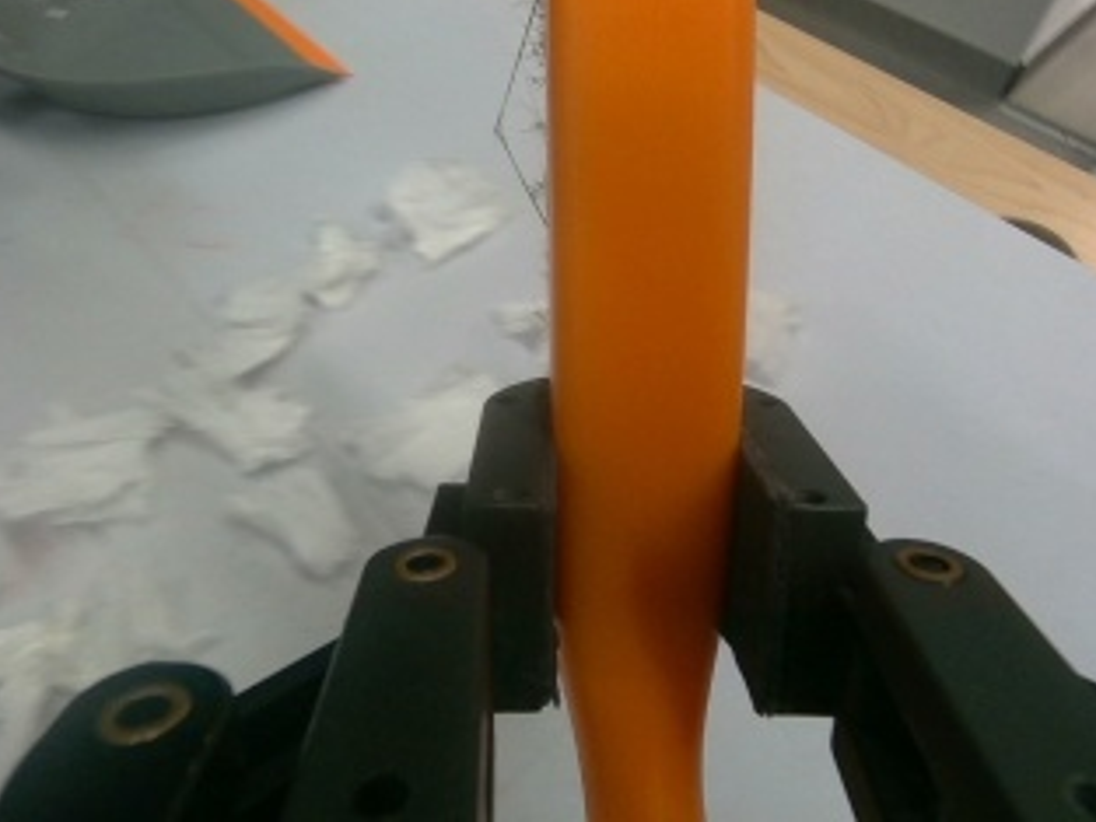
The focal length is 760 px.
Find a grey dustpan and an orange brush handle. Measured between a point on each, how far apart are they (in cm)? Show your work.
Grey dustpan: pixel (138, 36), depth: about 40.9 cm
Orange brush handle: pixel (649, 246), depth: about 8.2 cm
Offset in the image plane: about 29.9 cm
Depth offset = 40.9 - 8.2 = 32.7 cm
Total distance = sqrt(offset in the image plane^2 + depth offset^2) = sqrt(29.9^2 + 32.7^2) = 44.3 cm
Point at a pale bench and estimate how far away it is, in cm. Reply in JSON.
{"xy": [1031, 386], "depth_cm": 29.2}
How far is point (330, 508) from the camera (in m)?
0.250
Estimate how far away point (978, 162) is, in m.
0.402
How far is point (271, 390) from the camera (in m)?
0.280
